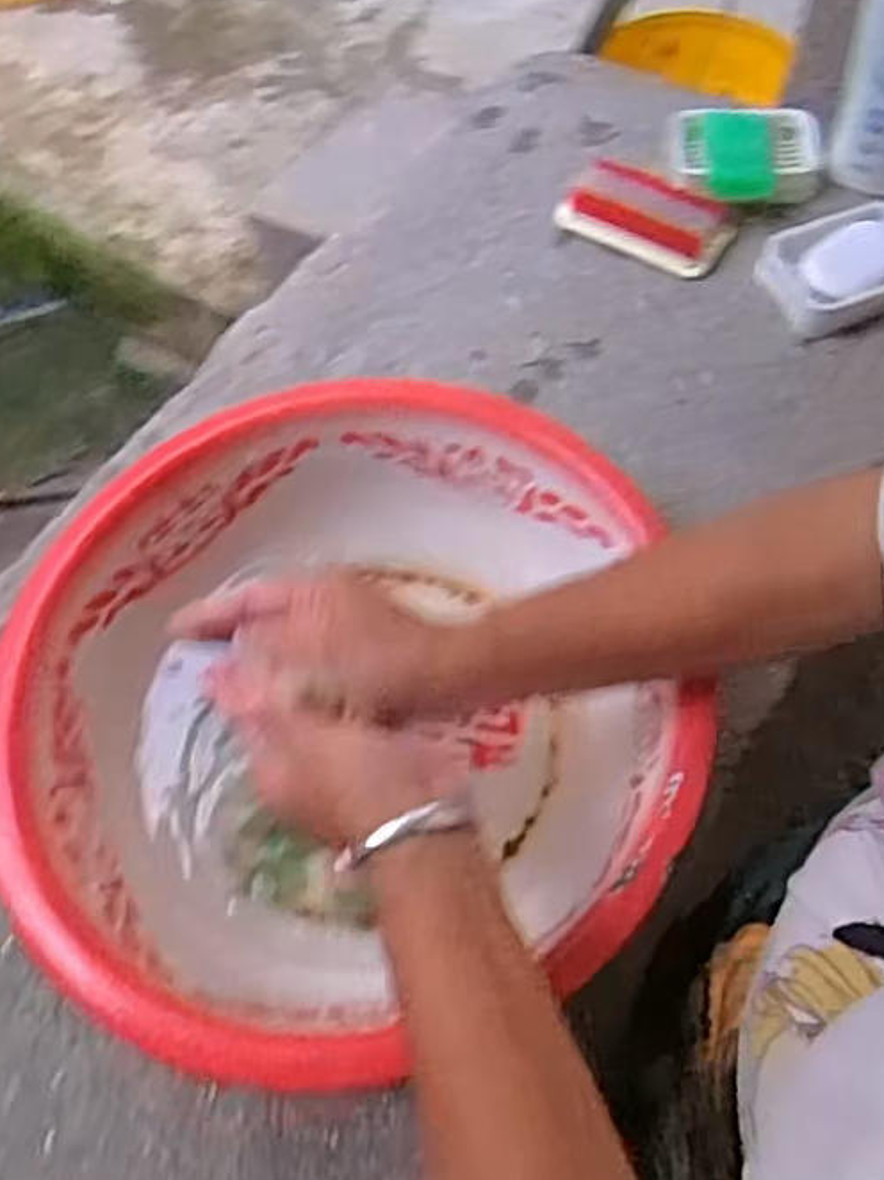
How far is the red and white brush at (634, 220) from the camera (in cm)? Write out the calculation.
Edge pixels: (570, 187), (726, 251)
Real size across the view ≈ 13.5 cm
Apparent size = √((726 − 570)² + (251 − 187)²) = 169 px
Focal length ≈ 1010 px
Distance = focal length × real size ÷ apparent size = 1010 × 13.5 ÷ 169 = 80.7 cm
